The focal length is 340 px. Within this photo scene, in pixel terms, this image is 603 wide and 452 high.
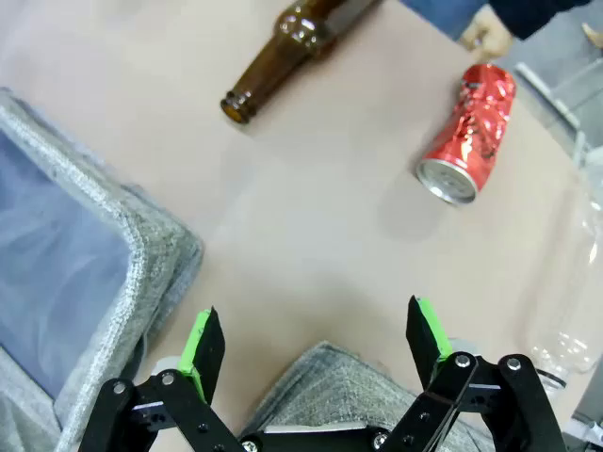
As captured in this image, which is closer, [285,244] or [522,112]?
[285,244]

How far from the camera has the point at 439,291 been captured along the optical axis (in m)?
0.261

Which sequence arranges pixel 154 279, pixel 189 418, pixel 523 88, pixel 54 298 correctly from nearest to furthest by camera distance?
pixel 189 418 → pixel 154 279 → pixel 54 298 → pixel 523 88

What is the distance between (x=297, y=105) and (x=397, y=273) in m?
0.154

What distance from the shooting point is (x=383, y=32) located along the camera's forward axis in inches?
10.95

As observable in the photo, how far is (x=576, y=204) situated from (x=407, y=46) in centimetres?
25.1

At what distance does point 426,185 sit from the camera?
0.268 m

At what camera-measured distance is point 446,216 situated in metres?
0.268

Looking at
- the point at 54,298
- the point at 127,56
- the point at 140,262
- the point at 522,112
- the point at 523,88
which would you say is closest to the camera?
the point at 140,262

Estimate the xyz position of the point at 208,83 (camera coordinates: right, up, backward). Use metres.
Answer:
(-0.076, 0.121, -0.253)

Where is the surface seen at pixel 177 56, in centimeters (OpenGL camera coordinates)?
(-10.6, 15.0, -25.2)

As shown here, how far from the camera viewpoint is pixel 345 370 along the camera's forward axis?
0.233 m

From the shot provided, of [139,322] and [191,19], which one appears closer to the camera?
[139,322]

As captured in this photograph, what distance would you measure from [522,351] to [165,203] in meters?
0.341

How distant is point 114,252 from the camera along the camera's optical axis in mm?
225

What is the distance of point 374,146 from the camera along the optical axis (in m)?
0.265

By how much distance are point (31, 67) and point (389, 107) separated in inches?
13.74

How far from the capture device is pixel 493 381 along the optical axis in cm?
9.2

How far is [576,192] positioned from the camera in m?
0.295

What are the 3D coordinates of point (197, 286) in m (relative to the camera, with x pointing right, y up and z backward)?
(-0.076, -0.039, -0.238)

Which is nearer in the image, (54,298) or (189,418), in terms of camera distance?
(189,418)

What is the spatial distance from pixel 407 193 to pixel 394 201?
14 mm

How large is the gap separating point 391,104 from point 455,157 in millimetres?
79
